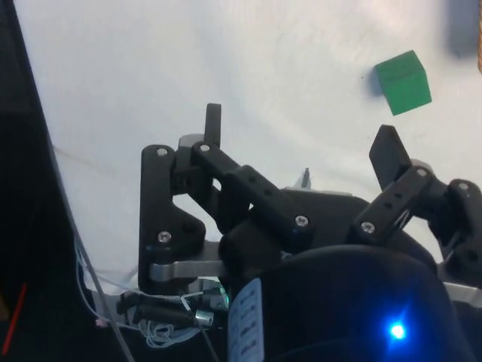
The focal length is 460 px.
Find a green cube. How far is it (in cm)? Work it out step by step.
Position in the image: (402, 75)
Edges: (394, 57), (414, 108)
Size in the image = √((414 - 394)² + (108 - 57)²) = 55 px
Actual size ≈ 6.8 cm
Depth = focal length · actual size / size in the image = 460 · 6.8 / 55 = 56.9 cm
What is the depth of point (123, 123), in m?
0.641
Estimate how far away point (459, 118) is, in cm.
65.5
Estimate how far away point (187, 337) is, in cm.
101.6
